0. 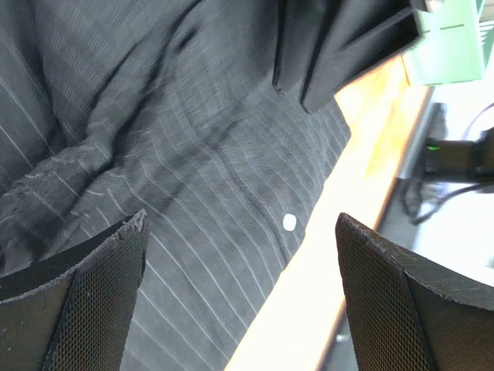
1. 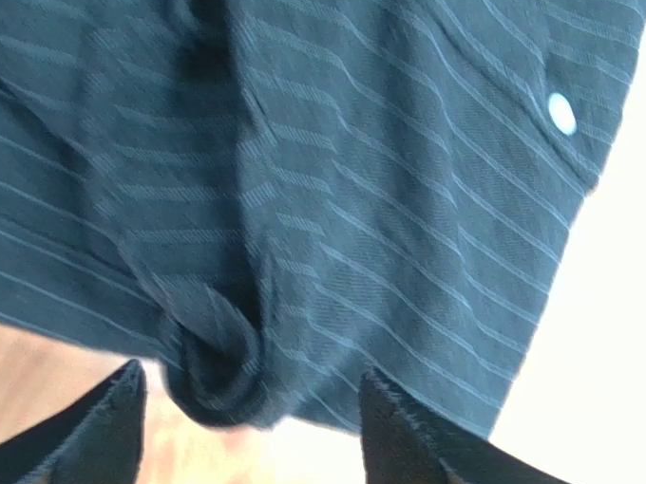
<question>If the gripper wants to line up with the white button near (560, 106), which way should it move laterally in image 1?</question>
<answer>right</answer>
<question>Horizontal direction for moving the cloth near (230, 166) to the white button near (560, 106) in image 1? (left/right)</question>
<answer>right</answer>
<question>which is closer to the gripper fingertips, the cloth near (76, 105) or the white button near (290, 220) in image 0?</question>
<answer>cloth</answer>
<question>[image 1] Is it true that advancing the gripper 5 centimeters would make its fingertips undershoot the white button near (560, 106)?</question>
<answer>Yes.</answer>
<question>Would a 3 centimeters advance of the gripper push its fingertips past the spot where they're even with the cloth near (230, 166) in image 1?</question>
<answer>No.</answer>
